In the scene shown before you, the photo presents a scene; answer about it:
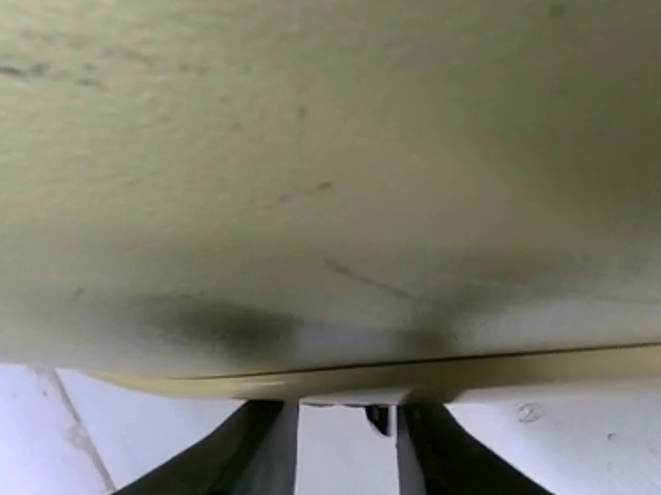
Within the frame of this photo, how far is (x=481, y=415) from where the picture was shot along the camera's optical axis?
22.8cm

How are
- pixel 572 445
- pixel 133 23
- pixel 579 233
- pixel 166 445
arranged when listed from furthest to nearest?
1. pixel 166 445
2. pixel 572 445
3. pixel 579 233
4. pixel 133 23

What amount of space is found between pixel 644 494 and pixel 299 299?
0.524 feet

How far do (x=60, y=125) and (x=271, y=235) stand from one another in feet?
0.081

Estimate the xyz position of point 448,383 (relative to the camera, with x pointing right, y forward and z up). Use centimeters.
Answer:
(2.1, 11.9, -2.4)

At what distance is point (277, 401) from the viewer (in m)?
0.127

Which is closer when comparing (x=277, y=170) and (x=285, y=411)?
(x=277, y=170)

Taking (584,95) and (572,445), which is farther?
(572,445)

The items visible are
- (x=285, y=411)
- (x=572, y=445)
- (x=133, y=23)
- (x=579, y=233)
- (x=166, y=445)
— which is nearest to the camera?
(x=133, y=23)

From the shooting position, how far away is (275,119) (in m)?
0.062

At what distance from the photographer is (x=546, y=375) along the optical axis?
11.3 centimetres

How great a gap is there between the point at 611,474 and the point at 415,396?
0.118 meters

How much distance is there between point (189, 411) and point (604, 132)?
25.4cm

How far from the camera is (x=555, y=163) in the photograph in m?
0.066

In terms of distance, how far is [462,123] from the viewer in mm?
61

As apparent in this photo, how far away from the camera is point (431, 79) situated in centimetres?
5.7

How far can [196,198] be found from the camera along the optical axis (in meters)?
0.073

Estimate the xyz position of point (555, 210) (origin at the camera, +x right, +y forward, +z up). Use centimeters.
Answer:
(2.4, 7.3, 0.4)

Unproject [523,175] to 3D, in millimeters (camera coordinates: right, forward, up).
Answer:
(19, 67, 7)

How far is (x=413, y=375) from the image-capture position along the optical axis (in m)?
0.120

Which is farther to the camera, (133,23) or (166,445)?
(166,445)

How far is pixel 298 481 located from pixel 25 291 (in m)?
0.181
